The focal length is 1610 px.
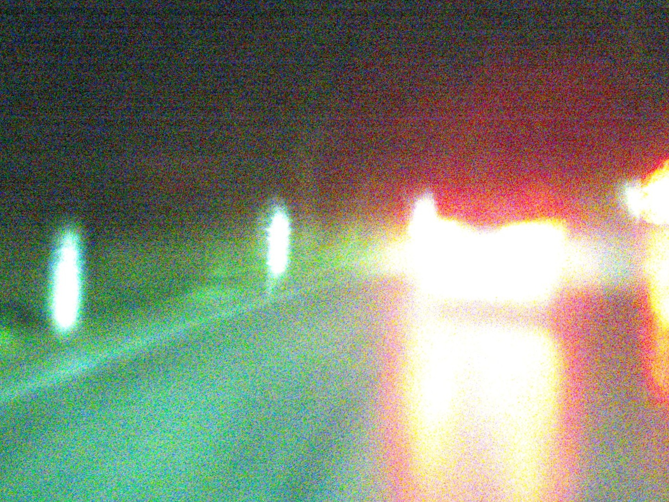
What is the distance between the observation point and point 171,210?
107 ft

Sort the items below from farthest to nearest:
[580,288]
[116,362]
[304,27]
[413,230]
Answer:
[413,230], [304,27], [580,288], [116,362]

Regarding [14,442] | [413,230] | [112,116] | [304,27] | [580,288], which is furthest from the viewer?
[413,230]

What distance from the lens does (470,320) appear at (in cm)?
1933

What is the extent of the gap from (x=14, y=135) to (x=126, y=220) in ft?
16.8

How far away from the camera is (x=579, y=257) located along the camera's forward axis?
19461 millimetres

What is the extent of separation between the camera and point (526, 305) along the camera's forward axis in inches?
759

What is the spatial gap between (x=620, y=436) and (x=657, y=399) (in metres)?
1.74

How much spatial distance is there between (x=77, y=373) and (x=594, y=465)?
5.80 metres

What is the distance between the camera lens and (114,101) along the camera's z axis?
3817cm

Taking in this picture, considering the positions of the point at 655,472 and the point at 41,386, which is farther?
the point at 41,386

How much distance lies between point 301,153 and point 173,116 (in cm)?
698

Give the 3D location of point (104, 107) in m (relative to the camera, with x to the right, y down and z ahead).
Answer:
(-5.53, -3.43, 38.61)

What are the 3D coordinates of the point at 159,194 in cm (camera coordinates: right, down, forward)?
(-351, -112, 3210)

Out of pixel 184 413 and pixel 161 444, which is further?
pixel 184 413

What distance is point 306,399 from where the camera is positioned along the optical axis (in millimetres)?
12451

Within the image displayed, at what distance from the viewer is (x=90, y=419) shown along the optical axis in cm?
1125

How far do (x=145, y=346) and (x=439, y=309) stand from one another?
4.42m

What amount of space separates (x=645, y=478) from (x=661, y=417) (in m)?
2.70

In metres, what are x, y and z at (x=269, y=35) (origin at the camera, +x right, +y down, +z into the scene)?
(-1.53, -5.02, 37.69)

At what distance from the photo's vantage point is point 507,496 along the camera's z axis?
856 centimetres

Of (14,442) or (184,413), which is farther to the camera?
(184,413)

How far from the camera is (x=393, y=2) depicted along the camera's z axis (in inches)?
1514
